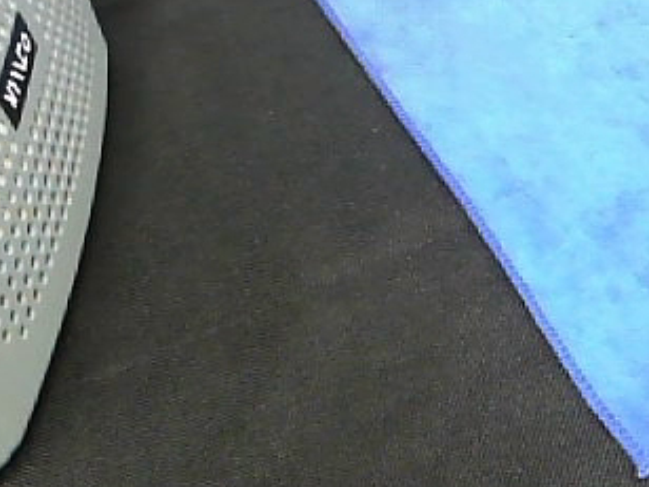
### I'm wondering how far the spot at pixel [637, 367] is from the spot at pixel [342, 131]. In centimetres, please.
roughly 21.1 centimetres

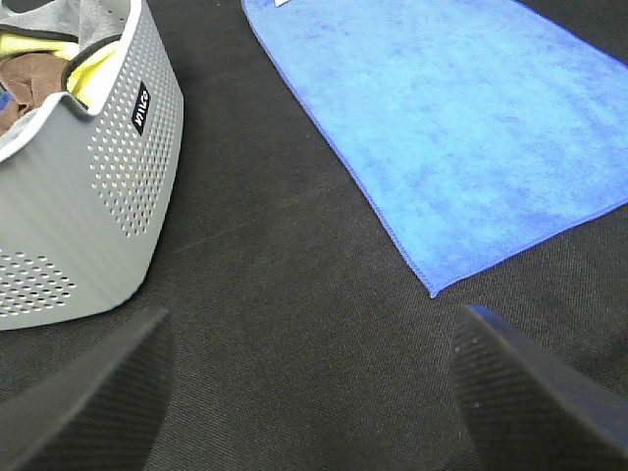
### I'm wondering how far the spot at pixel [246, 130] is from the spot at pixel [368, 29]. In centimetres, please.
roughly 23.2 centimetres

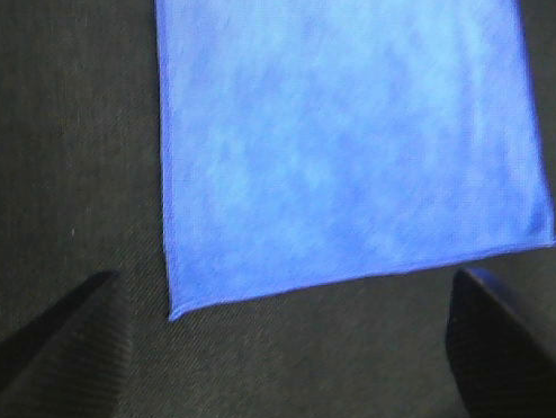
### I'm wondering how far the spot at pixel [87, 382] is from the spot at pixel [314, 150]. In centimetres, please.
roughly 24.5 centimetres

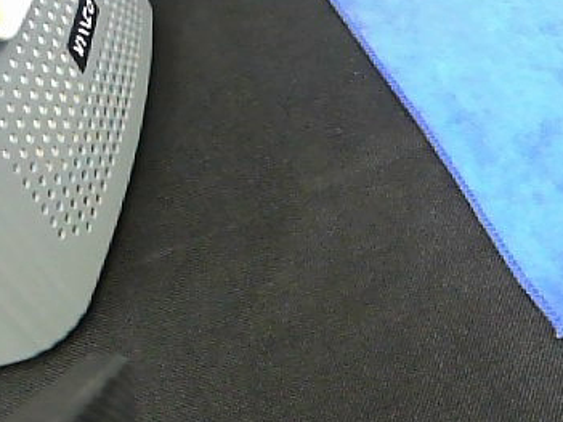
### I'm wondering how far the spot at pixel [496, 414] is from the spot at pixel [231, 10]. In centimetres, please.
roughly 38.2 centimetres

